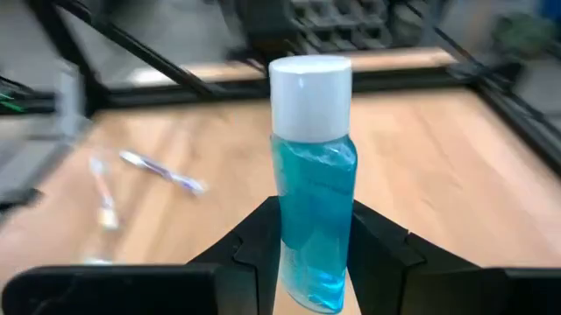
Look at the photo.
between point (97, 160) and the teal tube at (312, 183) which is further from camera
point (97, 160)

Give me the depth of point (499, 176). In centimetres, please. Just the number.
35.4

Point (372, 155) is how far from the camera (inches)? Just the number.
15.9

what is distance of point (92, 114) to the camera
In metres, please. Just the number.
0.566

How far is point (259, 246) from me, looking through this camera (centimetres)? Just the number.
6.6

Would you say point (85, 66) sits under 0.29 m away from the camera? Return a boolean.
False

